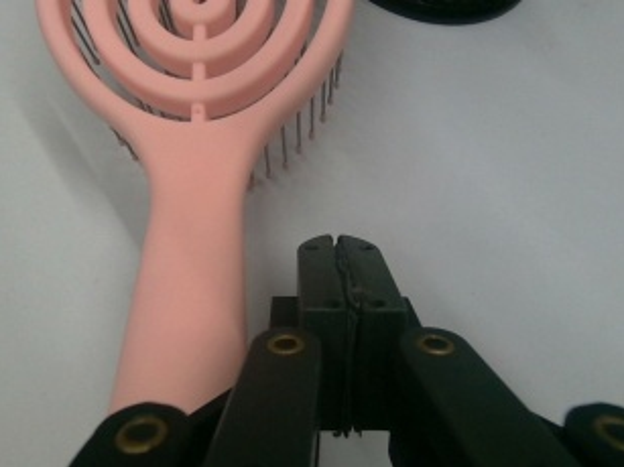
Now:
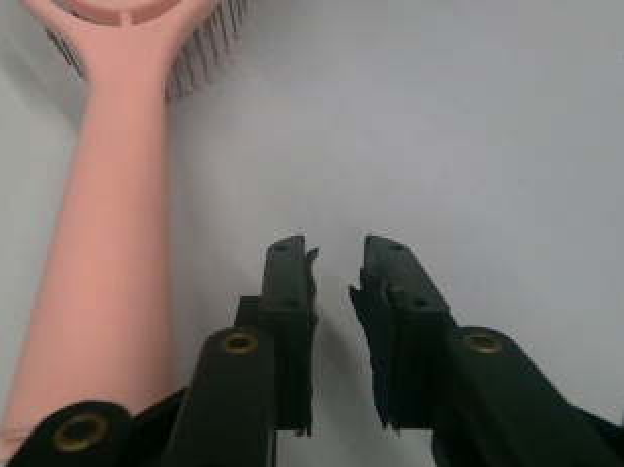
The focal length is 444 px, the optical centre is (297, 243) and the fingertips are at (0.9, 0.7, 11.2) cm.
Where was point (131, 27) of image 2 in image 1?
[204, 122]
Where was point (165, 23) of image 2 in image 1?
[249, 118]
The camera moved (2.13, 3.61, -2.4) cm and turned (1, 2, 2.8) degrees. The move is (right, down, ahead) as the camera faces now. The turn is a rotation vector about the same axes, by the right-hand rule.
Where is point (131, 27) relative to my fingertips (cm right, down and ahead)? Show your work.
In image 1: (204, 122)
Lens distortion: small
Corrected for the turn = (204, 122) rotated by (-1, -2, -2.8) degrees = (183, 134)
Parallax in y = 134 − 27 = 107 px
Pixels from centre = 134 − 243 = -109 px
Depth = (focal length × move down − pixels from centre × move ahead) / parallax = (444 × 3.61 − (-109) × (-2.4)) / 107 = (1602.84 − 261.6) / 107 = 1341.24 / 107 = 12.5 cm
Right of the camera = (x − centre x) × depth / focal length = (131 − 297) × 12.5 / 444 = -4.7 cm
Down from the camera = (y − centre y) × depth / focal length = (27 − 243) × 12.5 / 444 = -6.1 cm
From the fingertips = (right, down, depth) − fingertips = (-4.7, -6.1, 12.5) − (0.9, 0.7, 11.2) = (-5.6, -6.8, 1.3) cm
If I closed now, would that point be between the fingertips? no
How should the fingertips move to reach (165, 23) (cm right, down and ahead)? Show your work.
In image 1: (249, 118)
Lens distortion: small
Corrected for the turn = (249, 118) rotated by (-1, -2, -2.8) degrees = (228, 129)
Parallax in y = 129 − 23 = 106 px
Pixels from centre = 129 − 243 = -114 px
Depth = (focal length × move down − pixels from centre × move ahead) / parallax = (444 × 3.61 − (-114) × (-2.4)) / 106 = (1602.84 − 273.6) / 106 = 1329.24 / 106 = 12.5 cm
Right of the camera = (x − centre x) × depth / focal length = (165 − 297) × 12.5 / 444 = -3.7 cm
Down from the camera = (y − centre y) × depth / focal length = (23 − 243) × 12.5 / 444 = -6.2 cm
From the fingertips = (right, down, depth) − fingertips = (-3.7, -6.2, 12.5) − (0.9, 0.7, 11.2) = (-4.6, -6.9, 1.3) cm
If I closed now, would that point be between the fingertips? no
